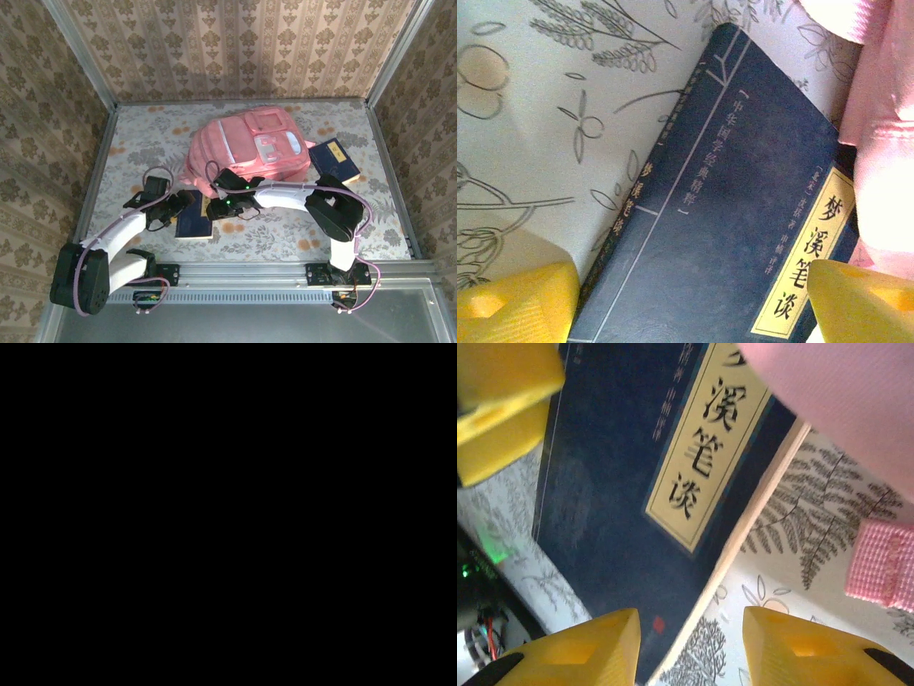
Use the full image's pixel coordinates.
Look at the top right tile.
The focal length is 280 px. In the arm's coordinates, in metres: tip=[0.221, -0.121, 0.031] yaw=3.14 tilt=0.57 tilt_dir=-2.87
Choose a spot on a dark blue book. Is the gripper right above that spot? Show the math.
Dark blue book: pixel (728, 214)
Spot straight below the gripper: (676, 257)
Error right in the image ≈ 0.023 m
Error up in the image ≈ 0.011 m
Image right, in the arm's axes = (cos(yaw), sin(yaw)) = (cos(3.14), sin(3.14)) = (-1.000, 0.002)
Image up, in the arm's axes = (-sin(yaw), cos(yaw)) = (-0.002, -1.000)
Move = error right · image right + error up · image up = 0.023 · (-1.000, 0.002) + 0.011 · (-0.002, -1.000) = (-0.023, -0.011) m
Goal = tip + move = (0.221, -0.121) + (-0.023, -0.011) = (0.198, -0.132) m
Distance to move = √((-0.023)² + (-0.011)²) = 0.025 m
Lined up (within 0.02 m)? 0.025 ≥ 0.02, so no
